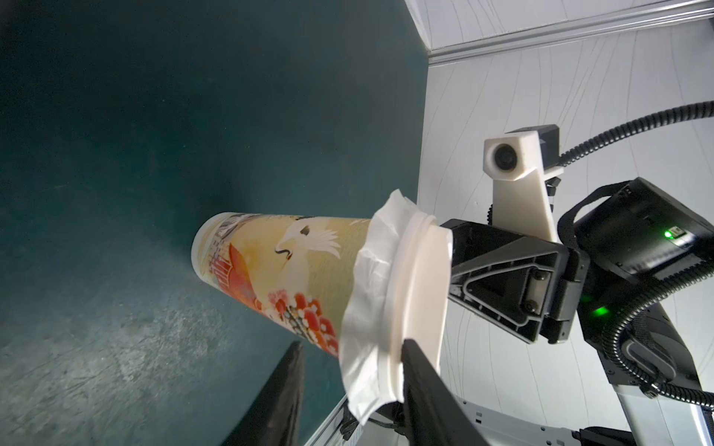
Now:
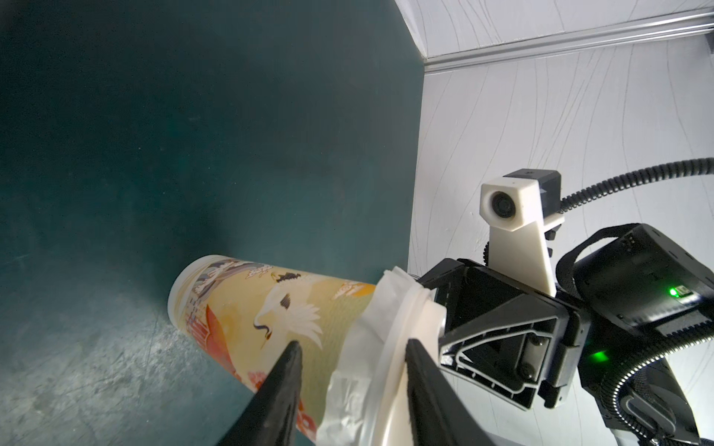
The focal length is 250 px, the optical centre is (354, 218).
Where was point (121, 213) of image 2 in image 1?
[147, 160]
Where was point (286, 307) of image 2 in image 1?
[305, 234]
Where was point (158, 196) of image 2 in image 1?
[179, 148]
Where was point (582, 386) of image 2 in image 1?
[585, 339]
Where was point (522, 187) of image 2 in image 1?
[523, 136]
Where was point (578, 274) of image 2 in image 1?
[579, 231]
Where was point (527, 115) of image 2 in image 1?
[531, 104]
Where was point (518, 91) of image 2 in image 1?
[522, 80]
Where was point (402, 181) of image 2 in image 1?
[407, 170]
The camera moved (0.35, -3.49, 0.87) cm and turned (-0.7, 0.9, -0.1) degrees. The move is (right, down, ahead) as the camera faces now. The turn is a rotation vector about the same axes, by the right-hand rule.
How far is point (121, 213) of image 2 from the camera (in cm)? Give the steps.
In image 1: (147, 160)
Lens distortion: small
Corrected for the turn = (147, 160) rotated by (0.7, -0.9, 0.1) degrees = (140, 156)
Disparity in y = 156 - 213 = -57 px
Pixels from centre = 156 - 218 = -62 px
Depth = (focal length * move down - pixels from centre * move ahead) / disparity = (250 * (-3.49) - (-62) * 0.87) / (-57) = (-872.5 - (-53.94)) / (-57) = -818.56 / (-57) = 14.4 cm
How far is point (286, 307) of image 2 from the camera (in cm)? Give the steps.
In image 1: (305, 234)
Lens distortion: small
Corrected for the turn = (305, 234) rotated by (0.7, -0.9, 0.1) degrees = (301, 231)
Disparity in y = 231 - 307 = -76 px
Pixels from centre = 231 - 218 = 13 px
Depth = (focal length * move down - pixels from centre * move ahead) / disparity = (250 * (-3.49) - 13 * 0.87) / (-76) = (-872.5 - 11.31) / (-76) = -883.81 / (-76) = 11.6 cm
